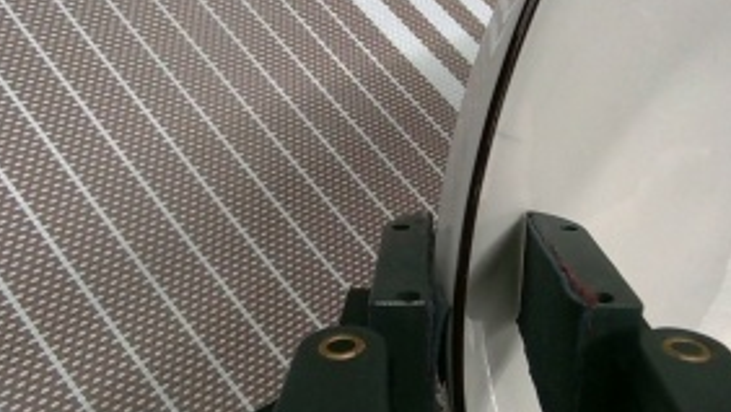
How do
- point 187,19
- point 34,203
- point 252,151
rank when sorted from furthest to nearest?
point 187,19 > point 252,151 > point 34,203

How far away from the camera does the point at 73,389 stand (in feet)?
0.411

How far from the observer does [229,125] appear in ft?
0.561

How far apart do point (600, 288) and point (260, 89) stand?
0.135 m

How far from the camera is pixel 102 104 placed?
0.164m

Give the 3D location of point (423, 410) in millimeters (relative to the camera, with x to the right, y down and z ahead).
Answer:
(8, 28, 76)

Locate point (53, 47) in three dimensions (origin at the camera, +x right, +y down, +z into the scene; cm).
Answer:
(-8.7, -4.4, 17.0)

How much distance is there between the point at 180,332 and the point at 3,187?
0.183ft

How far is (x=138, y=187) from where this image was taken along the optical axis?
154 millimetres

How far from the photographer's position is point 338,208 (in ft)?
0.541

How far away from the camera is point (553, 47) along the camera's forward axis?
0.287 ft

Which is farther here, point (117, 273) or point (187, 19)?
point (187, 19)

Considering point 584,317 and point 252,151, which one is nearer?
point 584,317

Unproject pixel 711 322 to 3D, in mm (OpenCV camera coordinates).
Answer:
(105, 35, 159)

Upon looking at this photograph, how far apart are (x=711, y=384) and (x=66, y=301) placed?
0.131m

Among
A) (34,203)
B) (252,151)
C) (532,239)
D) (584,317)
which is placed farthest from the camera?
(252,151)

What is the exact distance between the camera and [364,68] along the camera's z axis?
197 millimetres

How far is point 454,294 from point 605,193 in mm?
58

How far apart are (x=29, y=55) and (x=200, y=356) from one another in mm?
99

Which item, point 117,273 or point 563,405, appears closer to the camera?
point 563,405

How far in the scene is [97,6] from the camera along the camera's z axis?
0.182 metres

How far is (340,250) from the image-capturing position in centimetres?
15.8

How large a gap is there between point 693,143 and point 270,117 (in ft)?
0.388
